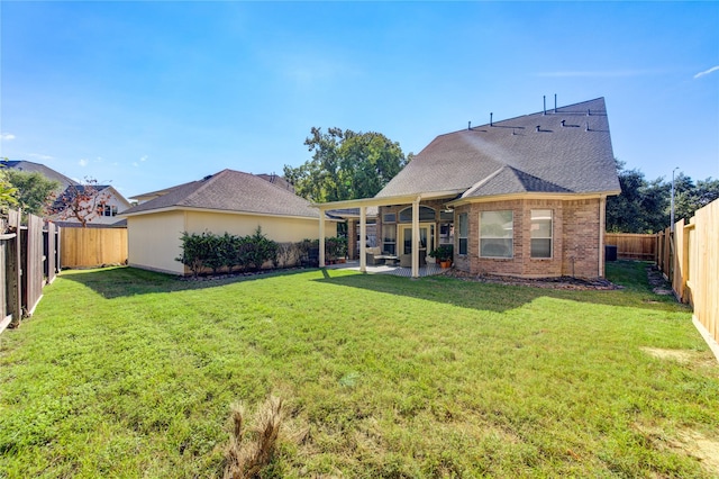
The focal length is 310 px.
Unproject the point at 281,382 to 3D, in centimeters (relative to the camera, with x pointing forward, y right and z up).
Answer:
(350, -89, -163)

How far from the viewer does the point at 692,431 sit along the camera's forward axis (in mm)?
2689

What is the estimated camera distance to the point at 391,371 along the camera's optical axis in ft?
12.3

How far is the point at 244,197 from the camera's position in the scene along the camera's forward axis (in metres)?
14.6

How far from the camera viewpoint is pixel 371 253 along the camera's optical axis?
1587 cm

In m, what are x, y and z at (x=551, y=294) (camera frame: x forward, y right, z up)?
(8.52, 5.30, -1.51)

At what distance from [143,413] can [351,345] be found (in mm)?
2545

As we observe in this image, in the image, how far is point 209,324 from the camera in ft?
18.5

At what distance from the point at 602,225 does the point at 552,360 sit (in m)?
9.07

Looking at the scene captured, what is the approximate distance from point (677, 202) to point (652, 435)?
115 ft

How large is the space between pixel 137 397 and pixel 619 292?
1102 centimetres

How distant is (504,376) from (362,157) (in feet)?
74.3

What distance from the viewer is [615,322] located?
583cm

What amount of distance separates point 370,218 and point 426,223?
459 centimetres

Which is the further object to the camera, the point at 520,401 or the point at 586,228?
the point at 586,228

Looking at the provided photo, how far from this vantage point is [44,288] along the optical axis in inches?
361

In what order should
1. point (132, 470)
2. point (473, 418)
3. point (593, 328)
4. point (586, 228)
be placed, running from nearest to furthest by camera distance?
point (132, 470)
point (473, 418)
point (593, 328)
point (586, 228)

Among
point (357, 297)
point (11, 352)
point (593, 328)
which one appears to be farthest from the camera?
point (357, 297)

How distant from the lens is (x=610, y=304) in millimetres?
7340

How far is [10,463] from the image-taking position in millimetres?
2336

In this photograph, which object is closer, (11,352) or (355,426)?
(355,426)

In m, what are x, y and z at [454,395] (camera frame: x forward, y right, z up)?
(3.24, 1.00, -1.64)

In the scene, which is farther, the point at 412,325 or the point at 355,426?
the point at 412,325
